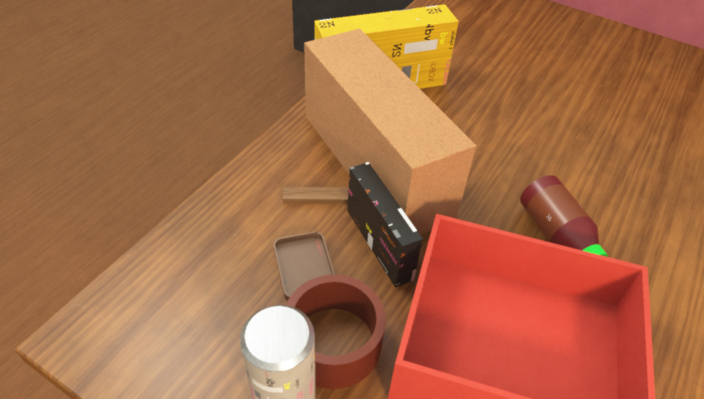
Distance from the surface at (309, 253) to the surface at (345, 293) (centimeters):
8.4
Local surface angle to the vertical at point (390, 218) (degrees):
89
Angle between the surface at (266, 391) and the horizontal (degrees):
90
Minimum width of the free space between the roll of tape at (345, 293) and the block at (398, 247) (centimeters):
4.5
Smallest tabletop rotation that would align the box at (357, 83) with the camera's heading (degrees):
31
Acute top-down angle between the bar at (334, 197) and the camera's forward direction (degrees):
85
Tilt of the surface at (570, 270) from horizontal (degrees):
90
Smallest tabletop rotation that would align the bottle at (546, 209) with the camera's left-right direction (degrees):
71
